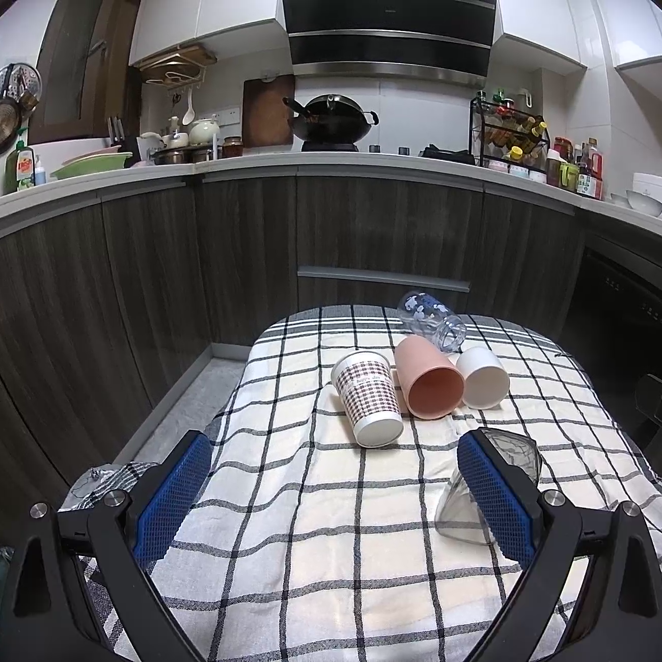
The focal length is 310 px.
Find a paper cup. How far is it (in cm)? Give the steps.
Location: (361, 376)
Edges: (352, 353), (389, 442)
Apparent size = sqrt((389 - 352)**2 + (442 - 353)**2) = 96 px
Real size ~ 10.6 cm
Distance = focal length * real size / apparent size = 310 * 10.6 / 96 = 34.2 cm
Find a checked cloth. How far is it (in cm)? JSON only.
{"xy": [307, 550], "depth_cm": 21.3}
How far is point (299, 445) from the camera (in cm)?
31.1
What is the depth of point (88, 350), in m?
0.588
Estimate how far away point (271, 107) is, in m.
1.178
